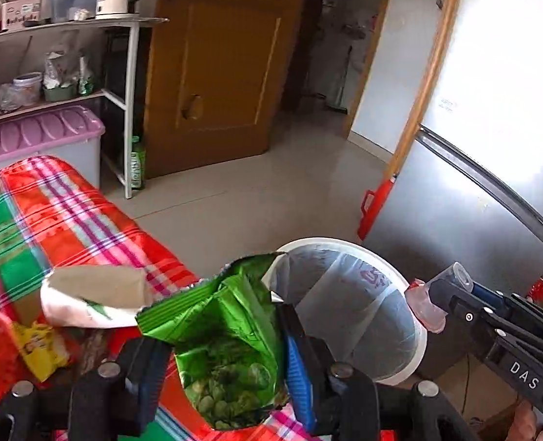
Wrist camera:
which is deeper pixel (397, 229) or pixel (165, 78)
pixel (165, 78)
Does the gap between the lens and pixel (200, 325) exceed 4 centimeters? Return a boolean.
true
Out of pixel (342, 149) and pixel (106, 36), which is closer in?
pixel (106, 36)
